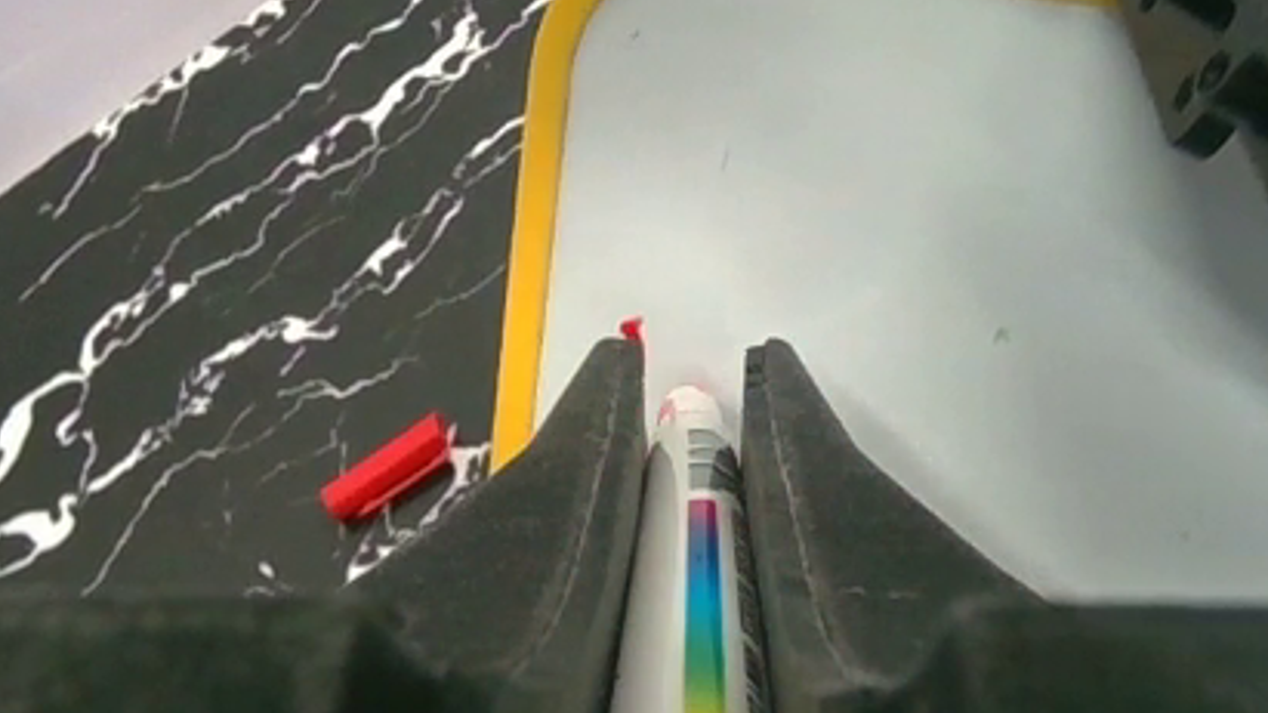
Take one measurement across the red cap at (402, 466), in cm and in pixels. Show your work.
Physical size ≈ 4.4 cm
Endpoints: (332, 516), (456, 430)
Apparent size = √((456 − 332)² + (516 − 430)²) = 151 px
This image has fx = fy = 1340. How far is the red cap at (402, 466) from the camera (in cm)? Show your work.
Depth = focal length × physical size ÷ apparent size = 1340 × 4.4 ÷ 151 = 39.0 cm
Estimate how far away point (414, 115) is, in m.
0.505
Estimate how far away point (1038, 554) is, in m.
0.157
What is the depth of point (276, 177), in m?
0.502
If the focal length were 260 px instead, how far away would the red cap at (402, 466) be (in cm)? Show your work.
Depth = focal length × physical size ÷ apparent size = 260 × 4.4 ÷ 151 = 7.6 cm
